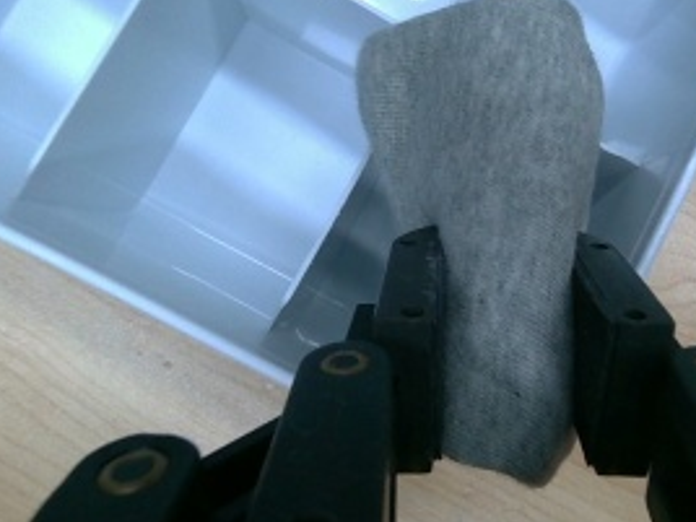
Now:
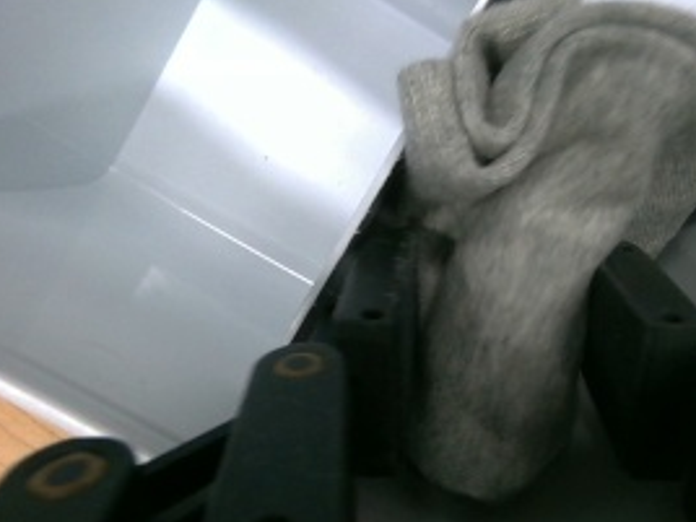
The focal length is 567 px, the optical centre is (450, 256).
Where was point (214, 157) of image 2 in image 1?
[221, 191]
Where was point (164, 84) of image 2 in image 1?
[183, 140]
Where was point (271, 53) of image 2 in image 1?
[265, 115]
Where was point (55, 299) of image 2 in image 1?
[133, 264]
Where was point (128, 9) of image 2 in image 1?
[168, 83]
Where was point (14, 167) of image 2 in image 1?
[86, 191]
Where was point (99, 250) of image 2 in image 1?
[146, 248]
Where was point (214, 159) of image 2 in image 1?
[221, 193]
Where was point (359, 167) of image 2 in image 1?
[332, 196]
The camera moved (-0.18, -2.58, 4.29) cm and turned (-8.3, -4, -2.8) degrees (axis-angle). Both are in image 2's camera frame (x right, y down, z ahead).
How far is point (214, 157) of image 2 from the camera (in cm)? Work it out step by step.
Match in image 1: (221, 191)
Lens distortion: small
With the camera's turn undone = (221, 191) rotated by (8.3, 4, 2.8) degrees = (266, 98)
Disparity in y = 98 - 157 = -59 px
Pixels from centre = 98 - 256 = -158 px
Depth = (focal length * move down - pixels from centre * move ahead) / disparity = (567 * (-2.58) - (-158) * 4.29) / (-59) = (-1462.86 - (-677.82)) / (-59) = -785.04 / (-59) = 13.3 cm
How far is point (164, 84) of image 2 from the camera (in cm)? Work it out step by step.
Match in image 1: (183, 140)
Lens distortion: small
With the camera's turn undone = (183, 140) rotated by (8.3, 4, 2.8) degrees = (228, 44)
Disparity in x = 228 - 164 = 64 px
Pixels from centre = 228 - 450 = -222 px
Depth = (focal length * move right - pixels from centre * move ahead) / disparity = (567 * (-0.18) - (-222) * 4.29) / 64 = (-102.06 - (-952.38)) / 64 = 850.32 / 64 = 13.3 cm
